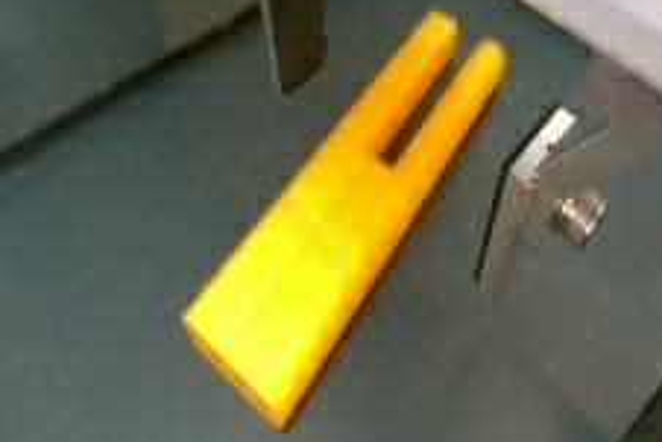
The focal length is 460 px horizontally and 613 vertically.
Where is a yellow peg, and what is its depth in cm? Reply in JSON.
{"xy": [270, 320], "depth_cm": 13.6}
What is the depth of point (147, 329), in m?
0.151
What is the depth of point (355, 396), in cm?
14.2
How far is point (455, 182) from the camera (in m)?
0.182
